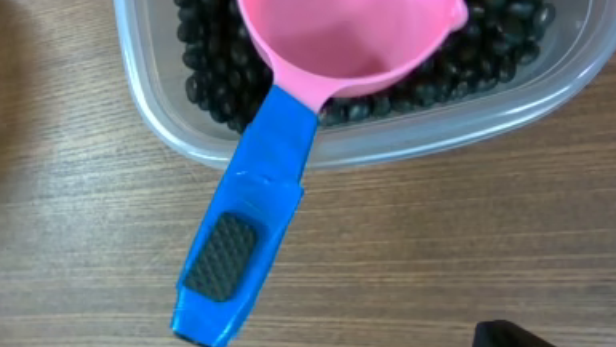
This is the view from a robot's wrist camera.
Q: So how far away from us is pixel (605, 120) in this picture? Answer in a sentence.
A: The camera is separated from pixel (605, 120) by 23 cm.
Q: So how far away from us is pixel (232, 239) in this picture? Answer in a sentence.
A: The camera is separated from pixel (232, 239) by 16 cm.
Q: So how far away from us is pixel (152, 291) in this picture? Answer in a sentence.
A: The camera is separated from pixel (152, 291) by 26 cm.
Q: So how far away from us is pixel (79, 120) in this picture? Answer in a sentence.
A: The camera is separated from pixel (79, 120) by 26 cm.
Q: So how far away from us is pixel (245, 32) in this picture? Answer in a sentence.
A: The camera is separated from pixel (245, 32) by 21 cm.
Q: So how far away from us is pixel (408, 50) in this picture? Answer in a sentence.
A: The camera is separated from pixel (408, 50) by 19 cm.
